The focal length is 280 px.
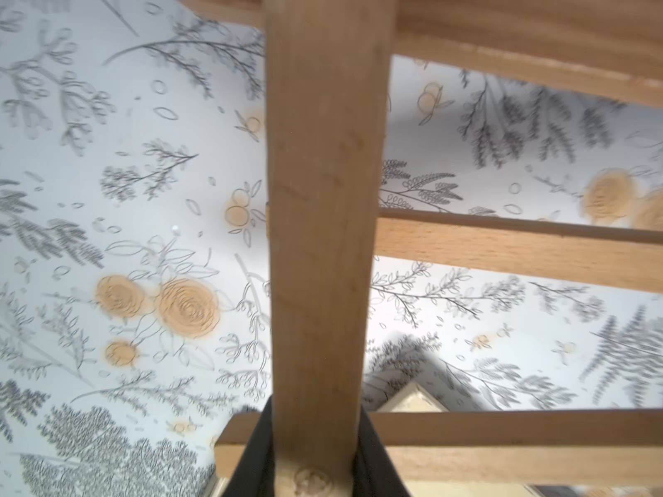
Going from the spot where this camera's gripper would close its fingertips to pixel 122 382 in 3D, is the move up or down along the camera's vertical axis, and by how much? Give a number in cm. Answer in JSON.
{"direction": "down", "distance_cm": 3.6}

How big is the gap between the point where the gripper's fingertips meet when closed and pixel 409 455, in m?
0.041

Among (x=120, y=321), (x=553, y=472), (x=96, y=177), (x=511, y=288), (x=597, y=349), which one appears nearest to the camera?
(x=553, y=472)

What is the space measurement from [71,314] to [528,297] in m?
0.291

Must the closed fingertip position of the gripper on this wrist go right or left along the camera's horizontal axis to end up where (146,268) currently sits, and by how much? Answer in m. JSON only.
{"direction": "left", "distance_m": 0.103}

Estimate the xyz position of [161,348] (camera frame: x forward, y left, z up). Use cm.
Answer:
(17.6, 11.3, -6.2)

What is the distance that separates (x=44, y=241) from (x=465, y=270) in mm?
251

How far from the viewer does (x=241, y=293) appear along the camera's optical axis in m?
0.170

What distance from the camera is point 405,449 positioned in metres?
0.103

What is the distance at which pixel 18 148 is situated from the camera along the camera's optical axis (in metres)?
0.133

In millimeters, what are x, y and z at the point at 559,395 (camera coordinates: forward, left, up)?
(221, -166, -101)

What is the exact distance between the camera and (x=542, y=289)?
0.191 m

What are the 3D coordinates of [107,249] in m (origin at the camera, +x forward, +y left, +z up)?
(0.153, 0.132, -0.001)

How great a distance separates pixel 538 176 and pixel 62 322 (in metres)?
0.298

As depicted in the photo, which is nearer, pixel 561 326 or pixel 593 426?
pixel 593 426

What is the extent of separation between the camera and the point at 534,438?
0.103m

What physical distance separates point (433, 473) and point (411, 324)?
0.091m

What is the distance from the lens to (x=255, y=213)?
0.156 m

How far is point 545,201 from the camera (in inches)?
6.80

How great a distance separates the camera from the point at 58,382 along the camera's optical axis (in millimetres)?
176

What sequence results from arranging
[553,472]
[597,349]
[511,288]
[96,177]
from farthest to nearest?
[597,349]
[511,288]
[96,177]
[553,472]

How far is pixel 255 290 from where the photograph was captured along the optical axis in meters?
0.170

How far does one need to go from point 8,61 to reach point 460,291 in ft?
0.884

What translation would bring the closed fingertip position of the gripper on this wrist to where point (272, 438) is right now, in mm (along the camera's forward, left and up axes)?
(-29, 6, 7)

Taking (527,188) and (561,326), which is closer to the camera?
(527,188)

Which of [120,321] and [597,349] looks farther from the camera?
[597,349]

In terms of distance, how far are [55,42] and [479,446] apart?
0.791 ft
